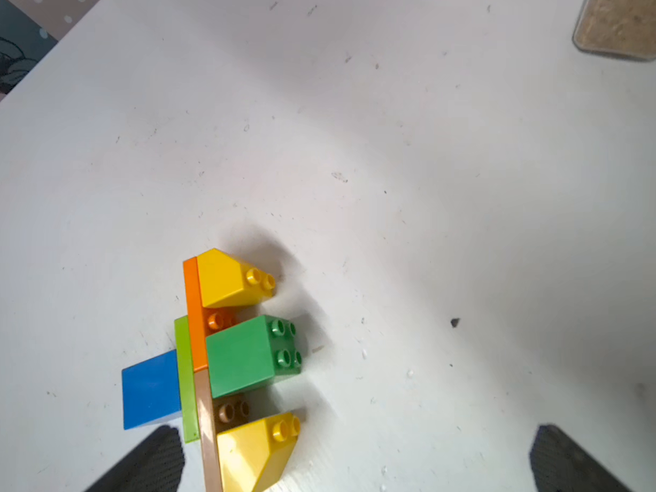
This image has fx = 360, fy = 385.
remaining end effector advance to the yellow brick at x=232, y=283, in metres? Around 0.112 m to go.
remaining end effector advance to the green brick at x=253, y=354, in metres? Around 0.083 m to go.
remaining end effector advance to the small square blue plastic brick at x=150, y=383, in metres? Around 0.087 m to go.
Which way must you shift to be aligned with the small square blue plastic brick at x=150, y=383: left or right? I'd say left.
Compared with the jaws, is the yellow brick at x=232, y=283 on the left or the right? Left, that's it.
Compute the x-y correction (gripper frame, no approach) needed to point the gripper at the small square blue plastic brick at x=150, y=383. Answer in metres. It's 0.118 m to the left and 0.074 m down in the gripper's frame.
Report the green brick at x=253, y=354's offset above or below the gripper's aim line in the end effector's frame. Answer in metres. The up/down offset of the green brick at x=253, y=354 from the tool axis, in gripper coordinates, is 0.050 m down.
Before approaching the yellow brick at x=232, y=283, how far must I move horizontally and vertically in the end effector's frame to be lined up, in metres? The in-plane displacement from the gripper axis to the yellow brick at x=232, y=283 amounts to 0.071 m to the left and 0.026 m down.
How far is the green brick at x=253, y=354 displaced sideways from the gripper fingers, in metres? Around 0.054 m to the left.
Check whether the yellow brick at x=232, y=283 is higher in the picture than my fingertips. Yes.
